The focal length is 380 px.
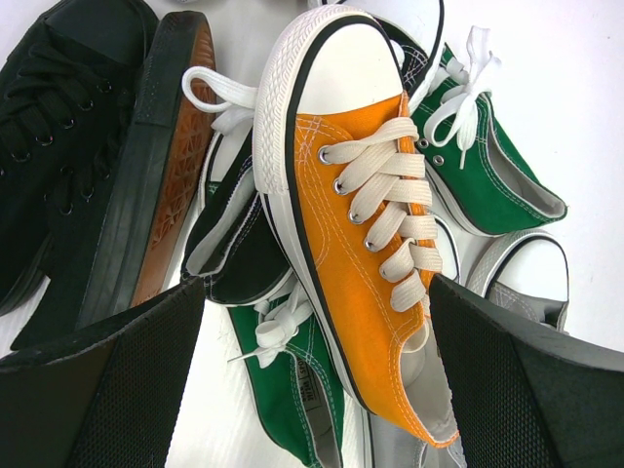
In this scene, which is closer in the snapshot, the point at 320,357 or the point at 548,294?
the point at 320,357

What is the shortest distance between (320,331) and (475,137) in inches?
6.69

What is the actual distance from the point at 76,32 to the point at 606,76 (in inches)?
18.08

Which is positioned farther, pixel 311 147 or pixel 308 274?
pixel 308 274

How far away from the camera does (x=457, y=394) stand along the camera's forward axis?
11.8cm

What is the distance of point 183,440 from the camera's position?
29.2cm

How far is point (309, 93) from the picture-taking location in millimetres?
169

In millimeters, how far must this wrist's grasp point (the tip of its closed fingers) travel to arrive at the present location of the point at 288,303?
99

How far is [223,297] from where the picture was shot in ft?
0.706

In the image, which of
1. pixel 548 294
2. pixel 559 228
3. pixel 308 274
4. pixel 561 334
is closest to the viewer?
pixel 561 334

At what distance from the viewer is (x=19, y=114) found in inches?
8.65

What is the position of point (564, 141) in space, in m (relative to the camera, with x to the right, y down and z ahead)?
(0.236, -0.091, 0.362)

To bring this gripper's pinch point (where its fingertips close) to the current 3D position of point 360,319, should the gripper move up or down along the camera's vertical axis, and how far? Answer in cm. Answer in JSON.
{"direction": "down", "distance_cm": 2.6}

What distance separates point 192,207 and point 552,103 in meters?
0.342

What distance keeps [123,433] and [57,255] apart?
0.601ft

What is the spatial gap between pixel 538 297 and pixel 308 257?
8.41 inches

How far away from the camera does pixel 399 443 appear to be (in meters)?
0.282

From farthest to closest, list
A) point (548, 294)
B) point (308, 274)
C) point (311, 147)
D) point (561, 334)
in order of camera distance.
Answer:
point (548, 294) > point (308, 274) > point (311, 147) > point (561, 334)

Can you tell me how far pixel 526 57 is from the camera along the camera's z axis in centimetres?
35.4

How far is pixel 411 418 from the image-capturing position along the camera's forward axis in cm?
22.0

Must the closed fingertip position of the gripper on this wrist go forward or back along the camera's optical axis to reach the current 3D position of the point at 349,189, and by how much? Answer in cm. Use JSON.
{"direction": "forward", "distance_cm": 3.6}

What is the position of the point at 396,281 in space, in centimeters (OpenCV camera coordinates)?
(4.0, 2.2, 19.2)

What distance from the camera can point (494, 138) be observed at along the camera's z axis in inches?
11.02

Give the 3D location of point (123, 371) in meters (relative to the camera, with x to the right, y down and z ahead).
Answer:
(-0.045, 0.032, 0.089)

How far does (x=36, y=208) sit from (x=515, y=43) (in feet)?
1.347

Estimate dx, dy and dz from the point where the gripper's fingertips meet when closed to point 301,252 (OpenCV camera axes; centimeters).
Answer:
(-0.6, -1.1, 5.1)

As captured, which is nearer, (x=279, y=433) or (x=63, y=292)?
(x=63, y=292)
